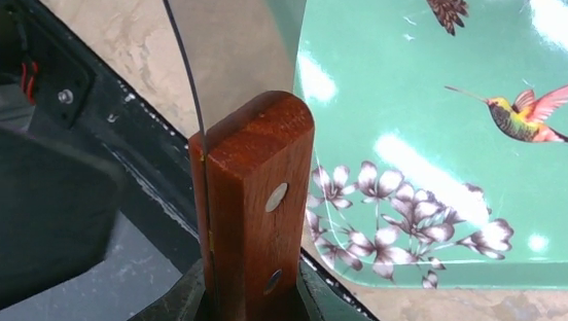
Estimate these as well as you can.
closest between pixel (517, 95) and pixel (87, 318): pixel (517, 95)
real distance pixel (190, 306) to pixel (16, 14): 41.7 centimeters
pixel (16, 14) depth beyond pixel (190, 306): 31.0 centimeters
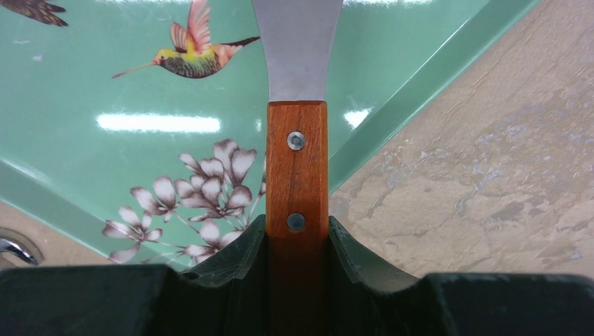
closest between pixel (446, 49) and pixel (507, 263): pixel (446, 49)
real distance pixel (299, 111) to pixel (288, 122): 0.5 centimeters
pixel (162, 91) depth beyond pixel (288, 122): 6.8 centimeters
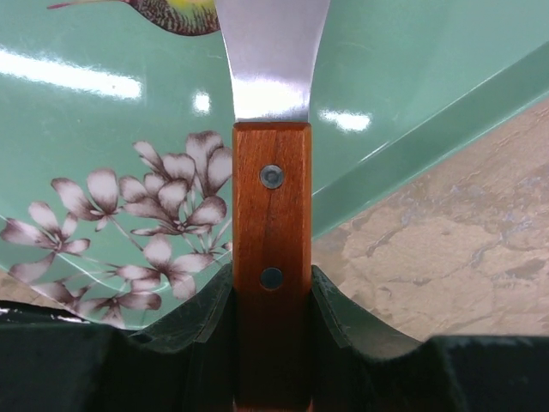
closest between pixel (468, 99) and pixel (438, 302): pixel (468, 99)
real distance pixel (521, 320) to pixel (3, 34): 31.7 centimeters
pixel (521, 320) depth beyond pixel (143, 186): 6.8 centimeters
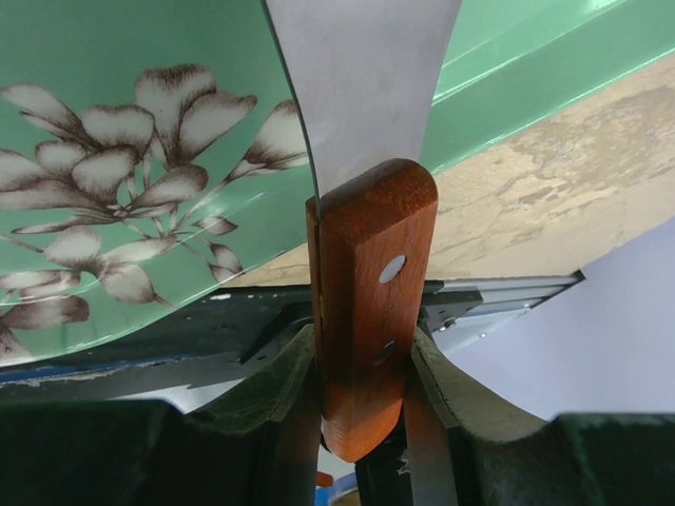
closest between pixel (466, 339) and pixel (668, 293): pixel (668, 293)
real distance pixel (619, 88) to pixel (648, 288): 36.0 centimeters
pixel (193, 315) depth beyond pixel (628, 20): 8.2 centimeters
